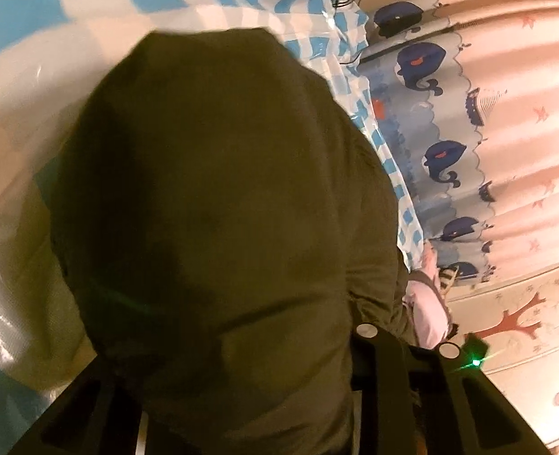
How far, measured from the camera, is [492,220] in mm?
1218

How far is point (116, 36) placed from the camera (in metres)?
0.088

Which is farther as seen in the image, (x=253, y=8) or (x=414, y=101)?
(x=414, y=101)

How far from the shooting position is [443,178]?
3.747 ft

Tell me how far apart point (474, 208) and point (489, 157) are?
0.868ft

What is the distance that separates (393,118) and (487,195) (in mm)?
618

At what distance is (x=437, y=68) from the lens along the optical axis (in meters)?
0.861

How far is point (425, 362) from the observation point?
0.072 metres

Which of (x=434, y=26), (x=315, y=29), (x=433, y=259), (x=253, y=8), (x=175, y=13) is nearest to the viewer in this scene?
(x=175, y=13)

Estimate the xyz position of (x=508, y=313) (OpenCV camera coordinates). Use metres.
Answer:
(1.632, 0.654, 1.428)

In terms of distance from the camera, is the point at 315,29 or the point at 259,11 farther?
the point at 315,29

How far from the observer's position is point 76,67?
0.072 metres

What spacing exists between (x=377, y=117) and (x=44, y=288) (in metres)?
1.226

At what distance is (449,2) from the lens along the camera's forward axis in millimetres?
678

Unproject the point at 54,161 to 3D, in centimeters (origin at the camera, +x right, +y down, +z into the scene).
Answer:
(-7.9, -2.1, 7.2)

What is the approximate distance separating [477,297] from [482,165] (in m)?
1.190

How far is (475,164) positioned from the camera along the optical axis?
1.040 metres

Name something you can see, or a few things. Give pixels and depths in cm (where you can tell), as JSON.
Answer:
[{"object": "jacket", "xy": [217, 207]}, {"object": "checked cover", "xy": [11, 18]}, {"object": "whale-print curtain", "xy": [506, 117], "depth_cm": 85.7}]
